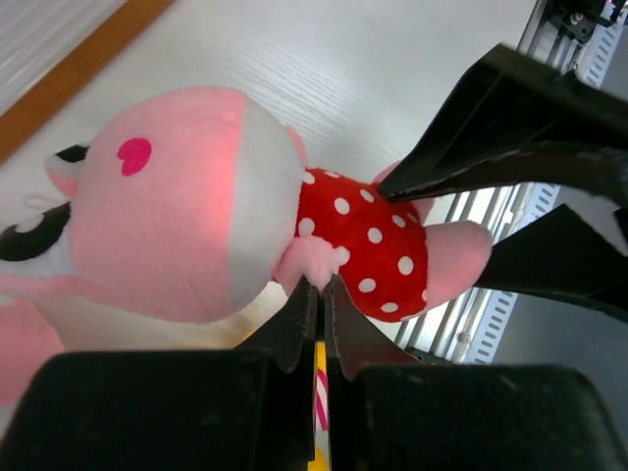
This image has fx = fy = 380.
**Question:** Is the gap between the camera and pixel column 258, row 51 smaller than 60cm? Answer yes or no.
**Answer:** yes

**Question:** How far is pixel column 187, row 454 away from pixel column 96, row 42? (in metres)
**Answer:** Roughly 0.339m.

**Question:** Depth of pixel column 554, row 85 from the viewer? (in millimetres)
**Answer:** Maybe 129mm.

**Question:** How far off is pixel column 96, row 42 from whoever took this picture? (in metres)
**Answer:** It's 0.283m away.

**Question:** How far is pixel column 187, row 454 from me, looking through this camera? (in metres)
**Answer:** Approximately 0.029m.

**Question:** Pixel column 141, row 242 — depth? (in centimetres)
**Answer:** Somewhere near 12.3cm.

